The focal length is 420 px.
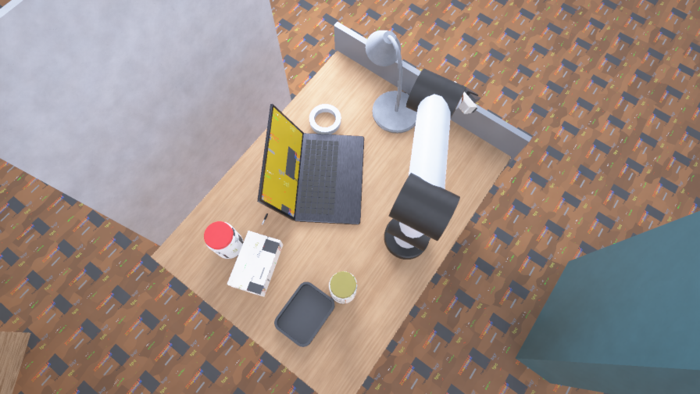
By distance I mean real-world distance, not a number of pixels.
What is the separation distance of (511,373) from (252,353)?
1.170 m

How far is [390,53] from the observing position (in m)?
1.324

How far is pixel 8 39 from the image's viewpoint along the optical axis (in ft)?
3.054

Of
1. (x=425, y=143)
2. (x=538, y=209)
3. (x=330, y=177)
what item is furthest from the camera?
(x=538, y=209)

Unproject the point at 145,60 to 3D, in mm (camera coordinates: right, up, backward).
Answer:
(-629, 420, -1285)

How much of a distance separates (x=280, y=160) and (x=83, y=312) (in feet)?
4.542

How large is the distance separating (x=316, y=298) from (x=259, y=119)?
1153 mm

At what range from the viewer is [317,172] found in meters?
1.387

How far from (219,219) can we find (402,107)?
730 mm

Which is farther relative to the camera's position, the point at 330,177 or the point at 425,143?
the point at 330,177

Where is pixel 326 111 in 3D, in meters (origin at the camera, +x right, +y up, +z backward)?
(-0.081, 0.302, -1.476)

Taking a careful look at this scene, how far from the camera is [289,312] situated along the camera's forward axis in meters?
1.244

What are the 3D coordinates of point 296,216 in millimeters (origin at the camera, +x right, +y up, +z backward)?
(-171, -64, -1335)

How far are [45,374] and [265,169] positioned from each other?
61.02 inches

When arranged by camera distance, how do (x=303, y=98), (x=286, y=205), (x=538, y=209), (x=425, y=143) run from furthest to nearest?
(x=538, y=209) > (x=303, y=98) > (x=286, y=205) > (x=425, y=143)

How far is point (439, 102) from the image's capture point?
1.001 m

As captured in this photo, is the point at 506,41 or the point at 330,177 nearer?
the point at 330,177

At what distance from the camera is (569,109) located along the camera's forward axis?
234.6cm

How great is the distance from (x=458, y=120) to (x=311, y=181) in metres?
0.554

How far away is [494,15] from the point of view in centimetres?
256.6

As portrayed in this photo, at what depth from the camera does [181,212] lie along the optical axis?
1988mm

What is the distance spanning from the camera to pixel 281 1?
2.584m

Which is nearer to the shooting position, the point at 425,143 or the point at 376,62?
the point at 425,143
